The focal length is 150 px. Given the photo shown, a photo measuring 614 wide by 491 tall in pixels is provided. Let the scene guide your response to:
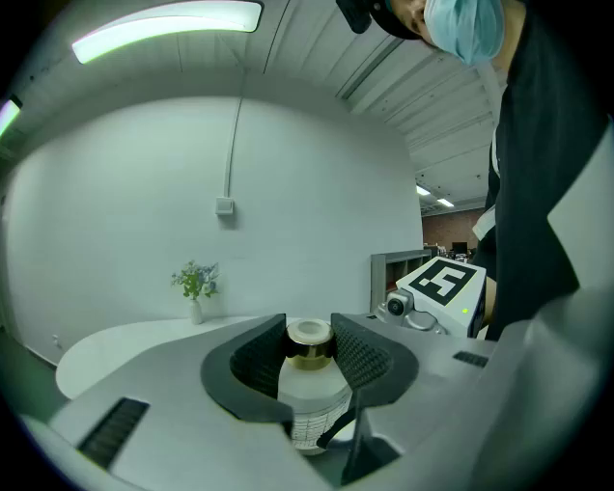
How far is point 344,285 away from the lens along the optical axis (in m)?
1.026

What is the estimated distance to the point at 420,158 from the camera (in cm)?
198.4

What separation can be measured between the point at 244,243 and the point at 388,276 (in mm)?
1187

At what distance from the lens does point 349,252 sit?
1.055 metres

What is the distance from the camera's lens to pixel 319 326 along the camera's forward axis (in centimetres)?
10.1

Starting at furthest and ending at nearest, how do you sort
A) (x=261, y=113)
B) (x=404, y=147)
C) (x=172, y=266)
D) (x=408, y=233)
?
1. (x=404, y=147)
2. (x=408, y=233)
3. (x=261, y=113)
4. (x=172, y=266)

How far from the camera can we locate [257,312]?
2.564ft

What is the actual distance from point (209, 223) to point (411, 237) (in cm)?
184.5

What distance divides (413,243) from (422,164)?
1.954 m

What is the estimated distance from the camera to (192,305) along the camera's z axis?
579mm

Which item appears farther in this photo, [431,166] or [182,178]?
[431,166]

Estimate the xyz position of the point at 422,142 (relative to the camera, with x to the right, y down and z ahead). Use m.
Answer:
(1.774, -1.597, 1.608)

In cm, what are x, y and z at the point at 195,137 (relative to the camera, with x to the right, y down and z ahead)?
(-69.0, -66.9, 64.6)

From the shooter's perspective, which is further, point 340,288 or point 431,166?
point 431,166

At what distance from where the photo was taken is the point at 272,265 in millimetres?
830

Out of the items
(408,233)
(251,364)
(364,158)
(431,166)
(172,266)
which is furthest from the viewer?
(431,166)

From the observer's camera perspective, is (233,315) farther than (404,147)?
No

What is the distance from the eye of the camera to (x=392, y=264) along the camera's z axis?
122.2 cm

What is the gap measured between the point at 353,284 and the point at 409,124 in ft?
7.192

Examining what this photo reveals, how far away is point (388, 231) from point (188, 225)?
1.512 meters

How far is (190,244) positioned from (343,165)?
118.2cm

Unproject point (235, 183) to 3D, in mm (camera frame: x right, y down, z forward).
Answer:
(-414, -356, 754)

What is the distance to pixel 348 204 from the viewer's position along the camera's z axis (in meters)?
1.066
